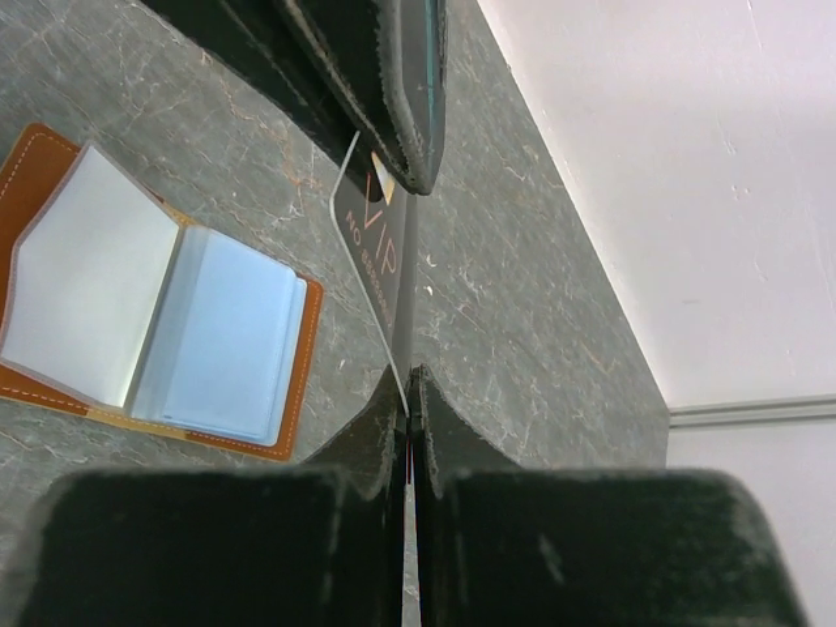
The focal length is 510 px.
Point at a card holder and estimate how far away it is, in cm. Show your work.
Position in the image: (149, 323)
Edge pixels: (121, 424), (169, 206)
Size in the image = √((169 − 121)² + (424 − 206)²) = 223 px
Actual size ≈ 10.0 cm
Depth = focal length × actual size / size in the image = 510 × 10.0 / 223 = 22.9 cm
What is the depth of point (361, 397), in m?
0.319
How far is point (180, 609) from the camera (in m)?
0.029
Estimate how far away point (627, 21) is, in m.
0.560
